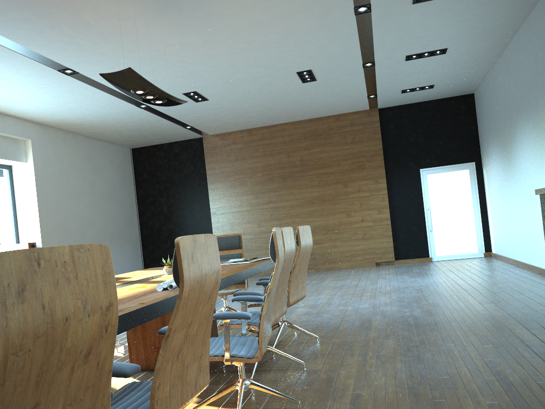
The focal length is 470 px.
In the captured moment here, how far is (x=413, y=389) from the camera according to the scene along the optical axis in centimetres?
302

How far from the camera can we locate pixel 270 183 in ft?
38.4

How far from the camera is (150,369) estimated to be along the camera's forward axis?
4160 mm

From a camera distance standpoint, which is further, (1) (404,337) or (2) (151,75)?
(2) (151,75)

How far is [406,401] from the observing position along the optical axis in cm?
283

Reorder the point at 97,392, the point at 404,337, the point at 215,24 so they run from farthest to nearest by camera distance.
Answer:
the point at 215,24 > the point at 404,337 > the point at 97,392

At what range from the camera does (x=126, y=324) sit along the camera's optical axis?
2.19 meters

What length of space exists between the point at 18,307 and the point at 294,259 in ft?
35.0

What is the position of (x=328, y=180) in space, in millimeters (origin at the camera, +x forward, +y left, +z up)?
(11375, -1355, 1097)

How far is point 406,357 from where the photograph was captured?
3724 millimetres

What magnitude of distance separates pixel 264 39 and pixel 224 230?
629cm

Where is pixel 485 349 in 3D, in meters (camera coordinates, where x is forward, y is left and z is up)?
(3.71, -1.67, -0.97)

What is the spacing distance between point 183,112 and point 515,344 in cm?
776

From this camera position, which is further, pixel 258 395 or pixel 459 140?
pixel 459 140

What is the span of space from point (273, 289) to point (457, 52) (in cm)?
664

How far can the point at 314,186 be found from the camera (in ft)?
37.6

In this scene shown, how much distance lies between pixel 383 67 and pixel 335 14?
8.43 ft

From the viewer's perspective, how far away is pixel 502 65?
8157 mm

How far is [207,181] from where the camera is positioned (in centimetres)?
1221

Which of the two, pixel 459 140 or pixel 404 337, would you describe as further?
pixel 459 140

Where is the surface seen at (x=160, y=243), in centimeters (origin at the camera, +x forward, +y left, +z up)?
(1254, 297, -45)

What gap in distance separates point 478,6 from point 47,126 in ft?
26.5

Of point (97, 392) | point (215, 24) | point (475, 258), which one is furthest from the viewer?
point (475, 258)
